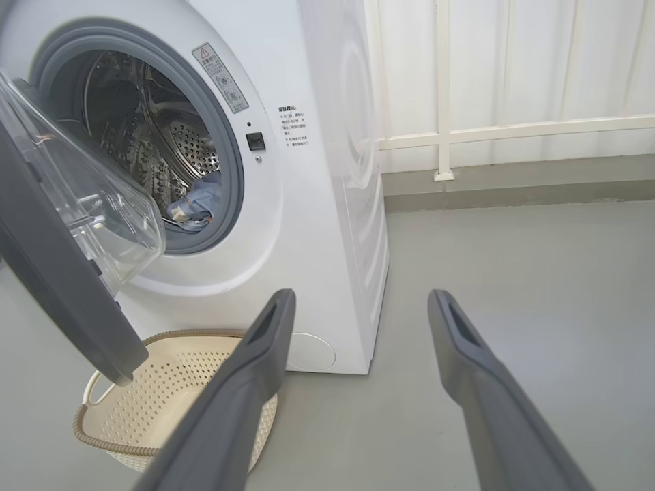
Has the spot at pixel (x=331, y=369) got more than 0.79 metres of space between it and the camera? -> No
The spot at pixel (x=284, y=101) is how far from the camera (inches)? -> 15.0 inches
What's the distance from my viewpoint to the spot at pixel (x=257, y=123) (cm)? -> 42.0 centimetres
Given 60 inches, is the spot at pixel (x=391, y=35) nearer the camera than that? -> Yes
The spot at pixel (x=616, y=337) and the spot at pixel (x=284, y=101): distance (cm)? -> 71.0 centimetres
